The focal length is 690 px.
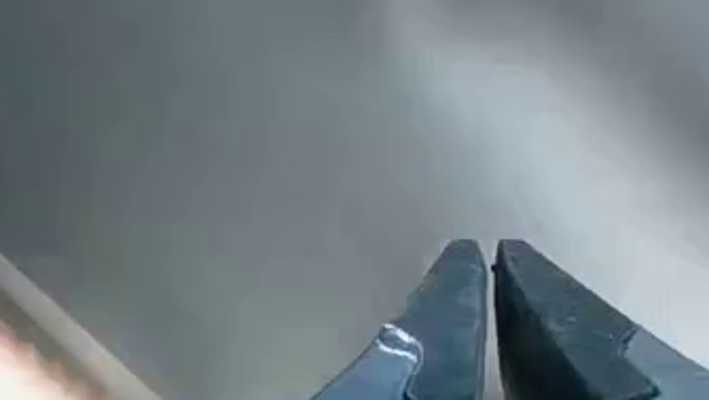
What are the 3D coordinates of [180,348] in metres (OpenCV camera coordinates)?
(-0.080, 0.069, 0.342)

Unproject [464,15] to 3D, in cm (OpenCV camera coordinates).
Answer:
(4.2, -7.0, 25.6)

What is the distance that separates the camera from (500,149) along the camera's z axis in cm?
27.7

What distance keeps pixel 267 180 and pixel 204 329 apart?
0.085 metres

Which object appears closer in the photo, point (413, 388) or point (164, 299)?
point (413, 388)

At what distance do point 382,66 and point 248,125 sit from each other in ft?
0.199

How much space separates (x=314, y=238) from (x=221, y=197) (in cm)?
4.3

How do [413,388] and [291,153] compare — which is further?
[291,153]

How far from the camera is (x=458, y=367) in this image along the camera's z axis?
0.068m

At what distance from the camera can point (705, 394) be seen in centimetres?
5.9

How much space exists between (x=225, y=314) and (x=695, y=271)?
212 mm

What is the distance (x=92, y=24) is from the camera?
0.911 feet

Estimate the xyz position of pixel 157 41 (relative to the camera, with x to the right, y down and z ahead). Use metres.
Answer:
(-0.076, -0.062, 0.277)

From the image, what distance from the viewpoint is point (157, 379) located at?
352 millimetres

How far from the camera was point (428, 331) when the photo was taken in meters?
0.075

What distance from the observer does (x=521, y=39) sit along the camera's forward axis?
256mm

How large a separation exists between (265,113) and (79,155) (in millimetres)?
83

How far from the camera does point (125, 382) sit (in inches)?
13.99

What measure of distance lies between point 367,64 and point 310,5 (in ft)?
0.102

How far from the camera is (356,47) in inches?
10.51
